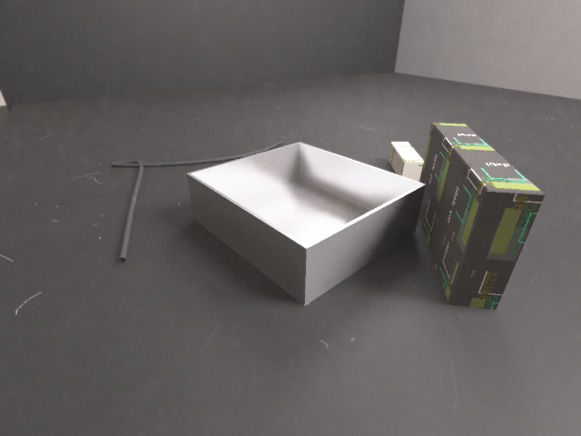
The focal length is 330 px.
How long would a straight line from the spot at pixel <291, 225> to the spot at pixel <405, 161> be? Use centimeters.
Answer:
Roughly 15 centimeters.
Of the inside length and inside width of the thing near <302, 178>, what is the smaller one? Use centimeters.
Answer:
Roughly 11 centimeters.
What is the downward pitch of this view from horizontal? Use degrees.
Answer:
Roughly 30 deg.
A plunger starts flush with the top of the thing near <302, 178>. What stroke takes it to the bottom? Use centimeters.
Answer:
Roughly 4 centimeters.
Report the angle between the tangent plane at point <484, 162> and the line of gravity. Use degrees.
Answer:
Roughly 90 deg.
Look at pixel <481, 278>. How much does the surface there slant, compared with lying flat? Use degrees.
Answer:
Roughly 90 deg.
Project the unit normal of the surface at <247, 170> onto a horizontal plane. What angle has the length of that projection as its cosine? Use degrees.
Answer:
Roughly 0 deg.
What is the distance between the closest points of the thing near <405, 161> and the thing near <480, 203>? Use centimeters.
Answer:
Roughly 5 centimeters.
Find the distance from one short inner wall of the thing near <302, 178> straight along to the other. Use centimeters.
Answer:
Roughly 13 centimeters.
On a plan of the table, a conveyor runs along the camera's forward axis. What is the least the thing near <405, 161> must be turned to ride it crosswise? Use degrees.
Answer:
Roughly 88 deg.
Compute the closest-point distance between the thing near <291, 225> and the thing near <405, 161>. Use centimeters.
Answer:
Roughly 7 centimeters.
